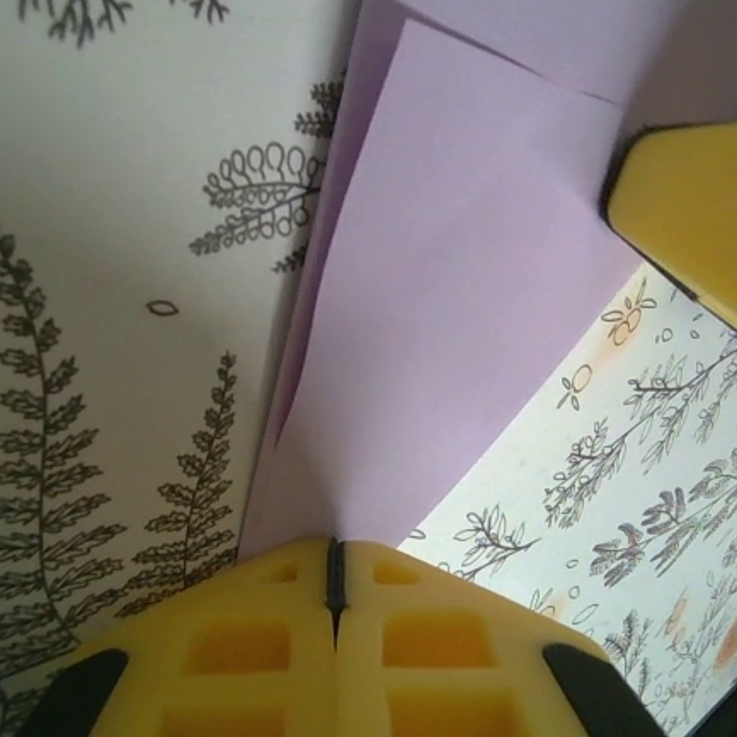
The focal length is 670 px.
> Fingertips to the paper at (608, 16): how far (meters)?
0.09 metres
